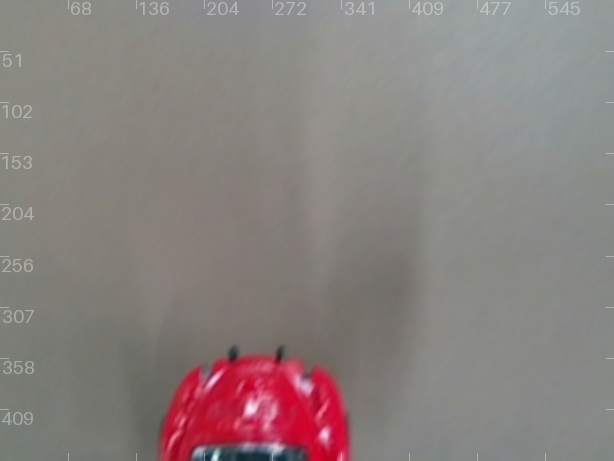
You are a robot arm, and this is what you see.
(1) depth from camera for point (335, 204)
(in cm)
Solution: 17.6 cm
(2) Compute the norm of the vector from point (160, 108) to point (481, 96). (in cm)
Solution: 8.5 cm
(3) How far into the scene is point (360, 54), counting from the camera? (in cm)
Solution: 17.7 cm
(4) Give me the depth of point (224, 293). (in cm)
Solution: 17.6 cm
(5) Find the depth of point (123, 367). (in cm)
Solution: 17.6 cm
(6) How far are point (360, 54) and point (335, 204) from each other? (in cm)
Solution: 4.0 cm
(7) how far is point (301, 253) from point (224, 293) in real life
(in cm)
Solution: 2.4 cm
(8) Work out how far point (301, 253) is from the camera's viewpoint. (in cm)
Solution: 17.6 cm
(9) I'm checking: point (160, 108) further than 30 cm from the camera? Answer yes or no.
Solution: no
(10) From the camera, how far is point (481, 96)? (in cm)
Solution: 17.7 cm
